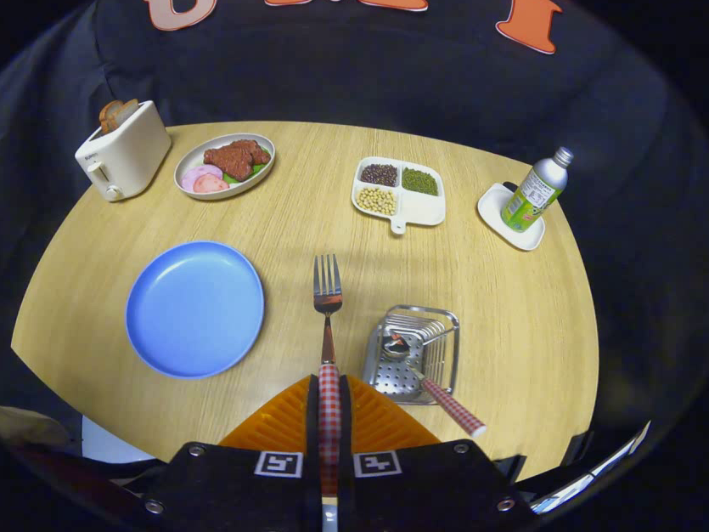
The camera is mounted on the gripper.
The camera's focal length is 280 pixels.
Give me the direct distance from the point at (167,302) to the point at (452,101). Answer in centimeters. Just the number. Answer: 72
Pick the farther one: the point at (259,461) or the point at (452,101). Answer: point at (452,101)
Where along the depth axis is the point at (390,207), counting from the camera in centimeters? Just the number. Answer: 40
For this image, determine the depth of the point at (364,442). Answer in centimeters. Just the number. Answer: 8
I wonder if the point at (348,360) is further away from the camera than the point at (545,285). Answer yes or no. Answer: no
Give an estimate of the distance between the point at (348,360) and the point at (545,285). Answer in centimeters. Just the number. Answer: 34
